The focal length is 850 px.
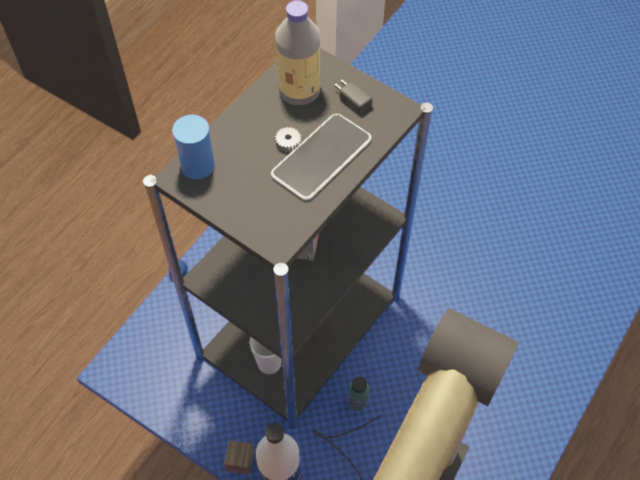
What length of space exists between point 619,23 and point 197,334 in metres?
1.45

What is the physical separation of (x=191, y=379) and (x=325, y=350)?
0.28 metres

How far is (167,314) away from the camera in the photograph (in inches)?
72.94

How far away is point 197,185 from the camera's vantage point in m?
1.25

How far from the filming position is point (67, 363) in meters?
2.48

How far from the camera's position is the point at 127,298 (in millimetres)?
2589

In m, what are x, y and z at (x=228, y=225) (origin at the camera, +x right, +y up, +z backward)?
(-0.131, 0.021, -1.219)

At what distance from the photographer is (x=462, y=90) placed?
2.19 m

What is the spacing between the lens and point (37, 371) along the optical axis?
2.46 m

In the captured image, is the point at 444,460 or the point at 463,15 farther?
the point at 463,15

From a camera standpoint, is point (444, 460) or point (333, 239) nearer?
point (444, 460)

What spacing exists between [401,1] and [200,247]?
5.624ft

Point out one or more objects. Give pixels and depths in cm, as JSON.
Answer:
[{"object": "gear", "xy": [288, 139], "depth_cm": 129.9}, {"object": "block", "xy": [239, 457], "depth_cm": 164.0}]

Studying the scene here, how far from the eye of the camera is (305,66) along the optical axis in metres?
1.26

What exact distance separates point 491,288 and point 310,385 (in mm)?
463

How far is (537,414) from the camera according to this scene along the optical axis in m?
1.74

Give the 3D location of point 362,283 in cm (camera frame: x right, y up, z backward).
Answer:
(9.3, -9.5, -187.4)

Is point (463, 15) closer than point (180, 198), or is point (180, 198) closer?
point (180, 198)
